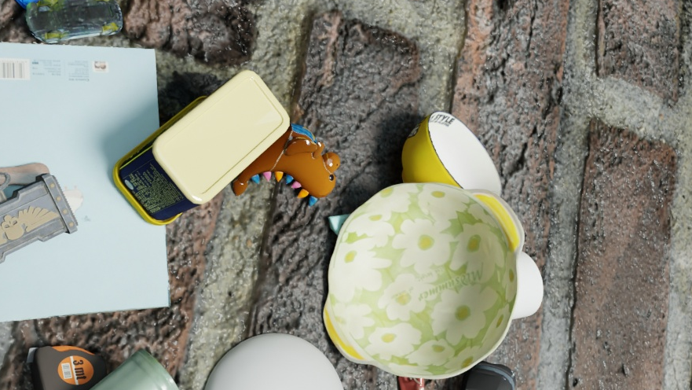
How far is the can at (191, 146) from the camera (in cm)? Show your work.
Edges: (132, 206), (272, 93)
True size ≈ 16.4 cm
Apparent size = √((272 − 132)² + (206 − 93)²) = 180 px
Focal length ≈ 720 px
Depth = focal length × true size ÷ apparent size = 720 × 16.4 ÷ 180 = 65.6 cm
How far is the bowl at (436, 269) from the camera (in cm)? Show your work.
Edges: (327, 280), (519, 280)
True size ≈ 19.1 cm
Apparent size = 519 − 327 = 192 px
Depth = focal length × true size ÷ apparent size = 720 × 19.1 ÷ 192 = 71.6 cm
